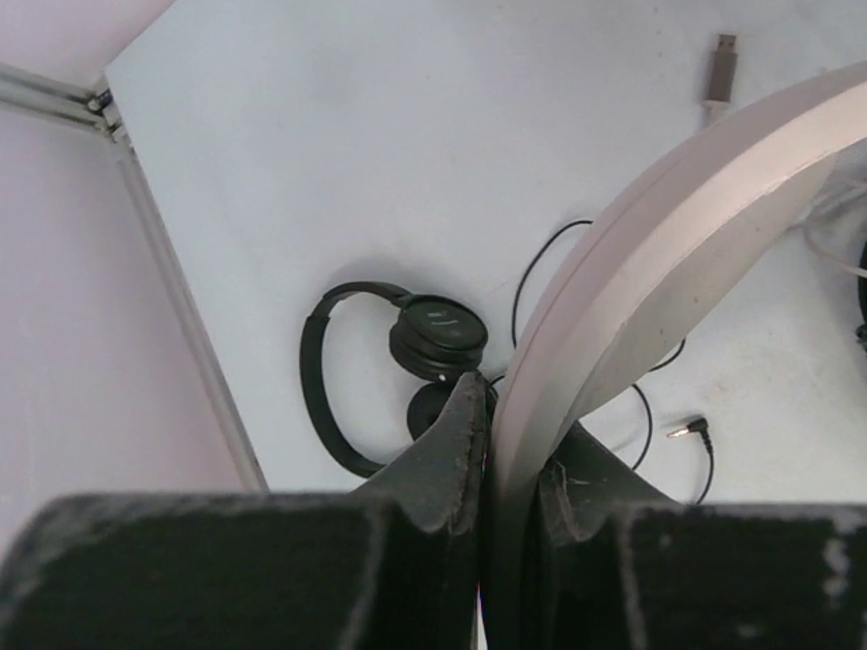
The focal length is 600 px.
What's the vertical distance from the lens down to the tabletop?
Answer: Around 428 millimeters.
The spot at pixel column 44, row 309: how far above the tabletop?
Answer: Around 83 millimeters.
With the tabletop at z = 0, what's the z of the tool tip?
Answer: Around 289 millimeters.
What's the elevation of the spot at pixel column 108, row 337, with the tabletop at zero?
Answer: Around 36 millimeters.
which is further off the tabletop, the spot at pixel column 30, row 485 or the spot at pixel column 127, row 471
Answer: The spot at pixel column 30, row 485.
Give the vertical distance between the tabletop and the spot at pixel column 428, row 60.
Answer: Around 0 millimeters.
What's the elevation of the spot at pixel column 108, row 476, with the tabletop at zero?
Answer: Around 78 millimeters.
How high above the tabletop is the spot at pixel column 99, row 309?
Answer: Around 36 millimeters.
